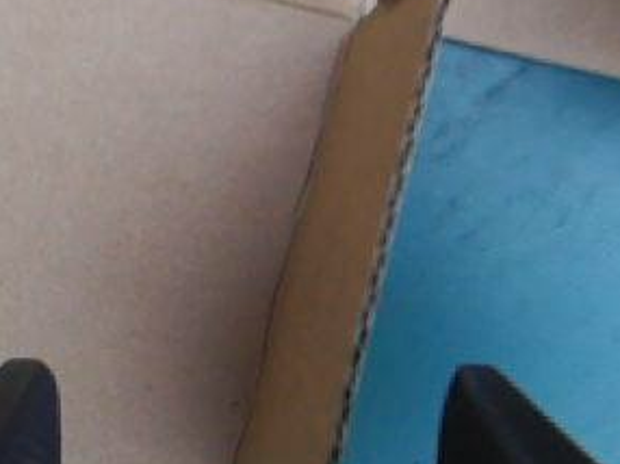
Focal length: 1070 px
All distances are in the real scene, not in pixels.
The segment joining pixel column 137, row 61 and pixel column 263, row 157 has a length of 3.1 cm.
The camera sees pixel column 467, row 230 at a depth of 20.6 cm.
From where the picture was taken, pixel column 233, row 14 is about 20.6 cm away.
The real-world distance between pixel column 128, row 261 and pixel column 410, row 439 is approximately 6.3 cm.
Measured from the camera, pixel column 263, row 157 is 20.6 cm away.
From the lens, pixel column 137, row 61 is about 20.6 cm away.
